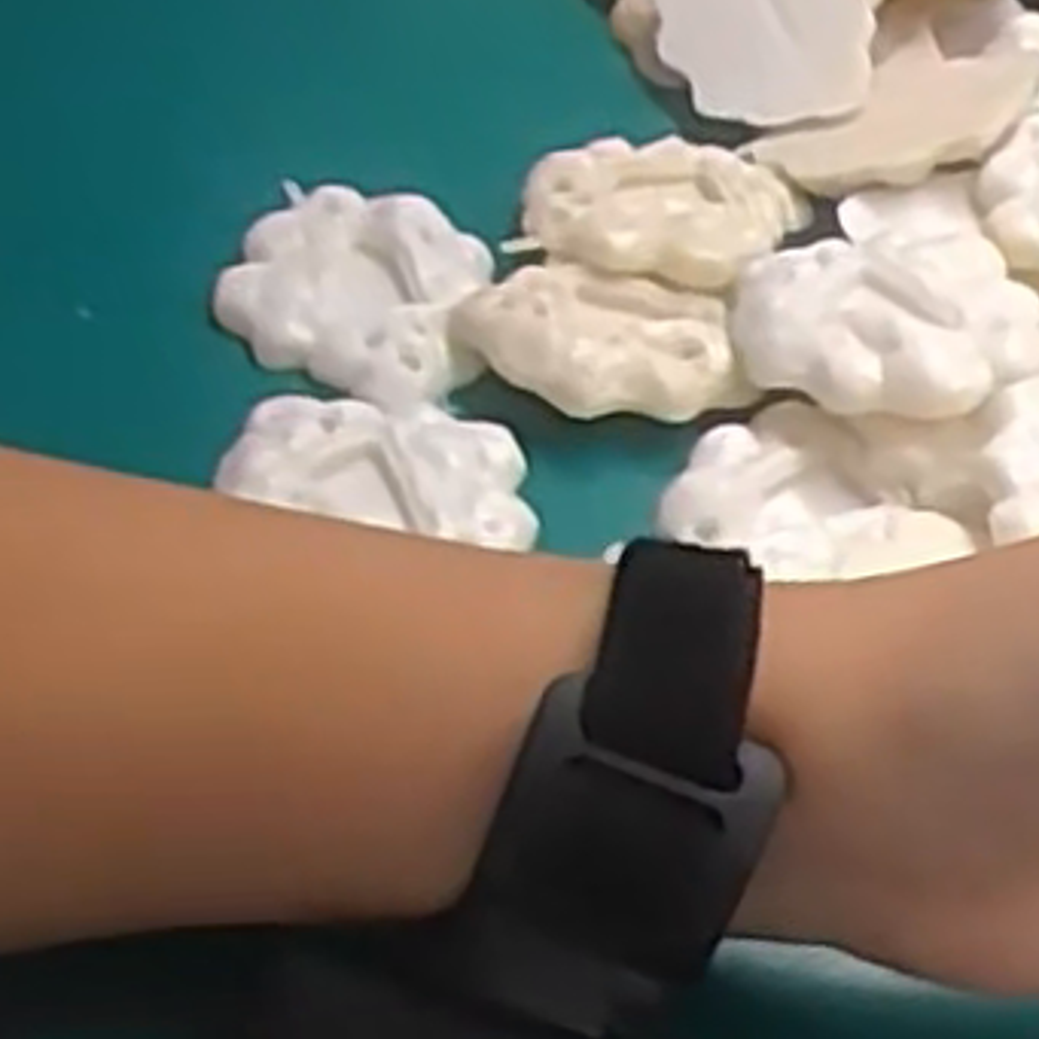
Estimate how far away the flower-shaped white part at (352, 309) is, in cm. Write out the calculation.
Opposite edges: (216, 281), (490, 281)
True size: about 5.9 cm
Size in the image = 490 - 216 = 274 px
Focal length: about 1930 px
Distance from the camera = focal length * true size / size in the image = 1930 * 5.9 / 274 = 41.6 cm
